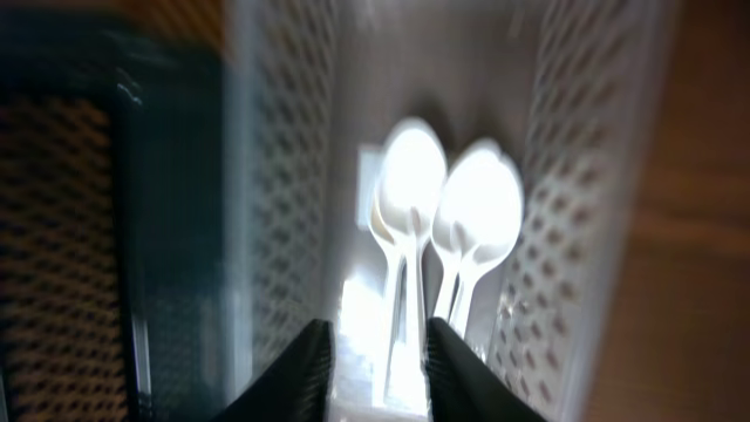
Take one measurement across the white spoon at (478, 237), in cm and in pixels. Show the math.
Real span ~ 3.2 cm
Edge pixels: (455, 237), (517, 237)
Span in the image = 517 - 455 = 62 px
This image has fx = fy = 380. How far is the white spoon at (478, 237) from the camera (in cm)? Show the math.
Distance = focal length * real span / span in the image = 380 * 3.2 / 62 = 19.6 cm
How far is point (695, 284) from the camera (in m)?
0.20
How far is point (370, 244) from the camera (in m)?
0.23
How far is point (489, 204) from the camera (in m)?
0.19
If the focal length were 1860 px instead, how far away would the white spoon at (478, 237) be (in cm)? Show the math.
Distance = focal length * real span / span in the image = 1860 * 3.2 / 62 = 96.0 cm
